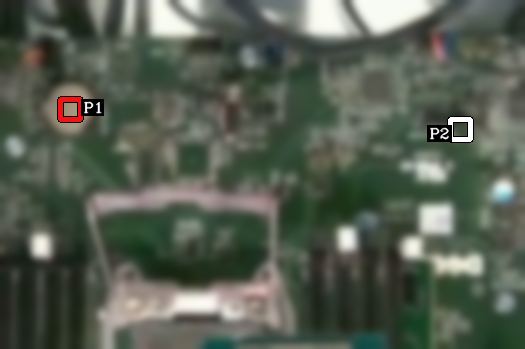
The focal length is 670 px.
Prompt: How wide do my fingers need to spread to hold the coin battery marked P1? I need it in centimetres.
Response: 2.3

